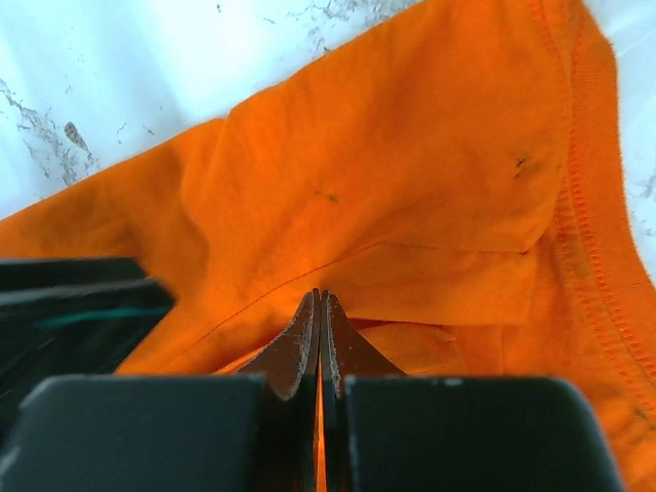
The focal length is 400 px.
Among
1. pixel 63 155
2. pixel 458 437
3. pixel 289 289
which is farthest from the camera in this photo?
pixel 63 155

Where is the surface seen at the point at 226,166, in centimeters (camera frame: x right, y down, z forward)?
(-3.9, -3.2, 15.7)

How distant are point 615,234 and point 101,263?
0.195 meters

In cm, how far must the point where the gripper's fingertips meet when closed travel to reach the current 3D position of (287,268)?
2.2

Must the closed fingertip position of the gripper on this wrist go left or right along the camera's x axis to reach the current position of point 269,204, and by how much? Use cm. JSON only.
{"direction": "left", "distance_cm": 2.0}

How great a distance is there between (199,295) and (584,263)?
14.9 cm

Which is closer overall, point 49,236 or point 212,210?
point 212,210

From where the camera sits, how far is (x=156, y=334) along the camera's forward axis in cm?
18.0

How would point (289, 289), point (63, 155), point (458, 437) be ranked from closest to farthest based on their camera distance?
point (458, 437), point (289, 289), point (63, 155)

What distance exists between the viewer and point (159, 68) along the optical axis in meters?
0.170

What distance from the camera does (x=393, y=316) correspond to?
148 mm

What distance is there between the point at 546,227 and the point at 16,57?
240mm

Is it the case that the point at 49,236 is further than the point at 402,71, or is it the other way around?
the point at 49,236

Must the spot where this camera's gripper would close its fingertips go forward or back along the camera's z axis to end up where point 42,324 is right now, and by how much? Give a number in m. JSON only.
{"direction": "back", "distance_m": 0.027}

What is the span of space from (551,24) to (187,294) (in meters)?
0.168

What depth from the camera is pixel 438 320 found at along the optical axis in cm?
14.3

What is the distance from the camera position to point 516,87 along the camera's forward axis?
0.417 feet

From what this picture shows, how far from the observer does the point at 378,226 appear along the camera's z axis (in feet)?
0.488

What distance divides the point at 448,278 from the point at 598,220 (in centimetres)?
5.2

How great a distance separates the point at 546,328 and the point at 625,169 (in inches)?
2.42

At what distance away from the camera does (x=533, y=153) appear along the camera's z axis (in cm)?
12.8

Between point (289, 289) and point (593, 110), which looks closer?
point (593, 110)

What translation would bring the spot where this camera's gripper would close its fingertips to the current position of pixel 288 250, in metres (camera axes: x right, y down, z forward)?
(-0.013, -0.019, 0.011)

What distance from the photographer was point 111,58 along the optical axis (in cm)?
17.5

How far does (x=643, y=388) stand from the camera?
0.439ft

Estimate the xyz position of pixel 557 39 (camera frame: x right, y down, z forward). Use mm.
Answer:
(71, -63, 121)

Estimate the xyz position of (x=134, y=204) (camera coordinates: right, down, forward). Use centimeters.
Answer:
(-8.6, -1.9, 17.9)
